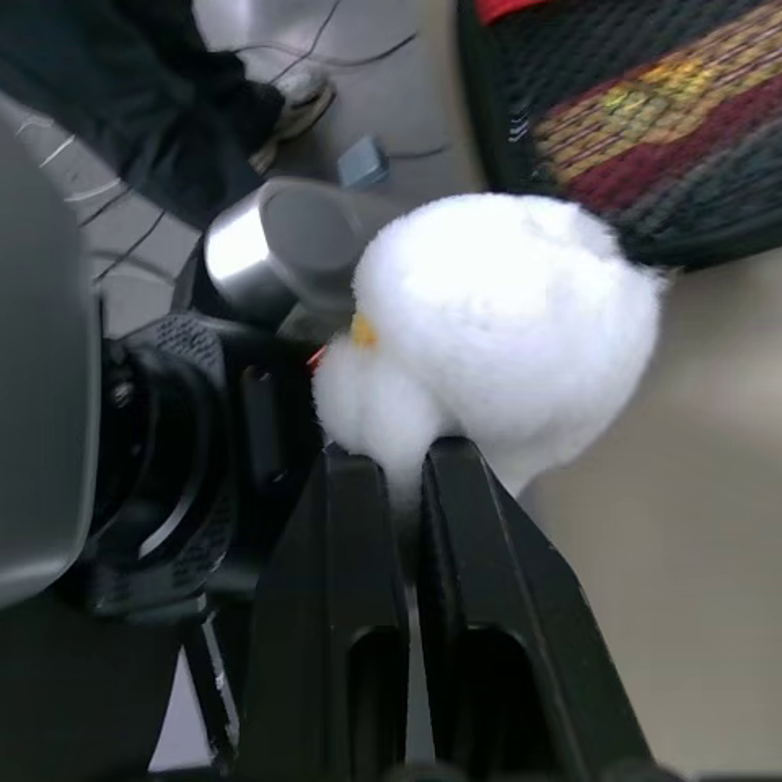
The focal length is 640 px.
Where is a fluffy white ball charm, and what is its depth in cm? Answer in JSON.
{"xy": [500, 333], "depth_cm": 7.7}
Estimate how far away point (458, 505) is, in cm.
7.1
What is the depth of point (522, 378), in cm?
7.6
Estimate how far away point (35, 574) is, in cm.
9.2
